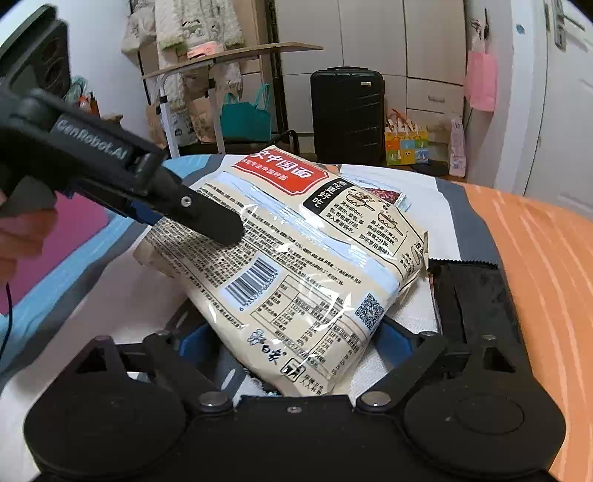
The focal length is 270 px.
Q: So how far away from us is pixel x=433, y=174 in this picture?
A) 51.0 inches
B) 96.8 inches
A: A
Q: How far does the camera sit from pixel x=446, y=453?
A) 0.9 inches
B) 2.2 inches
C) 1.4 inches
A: C
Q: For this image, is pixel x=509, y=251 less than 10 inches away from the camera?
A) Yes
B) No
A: A
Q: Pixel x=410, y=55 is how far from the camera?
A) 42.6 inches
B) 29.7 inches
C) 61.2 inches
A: A
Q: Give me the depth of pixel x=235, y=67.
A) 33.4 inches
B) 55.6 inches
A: B
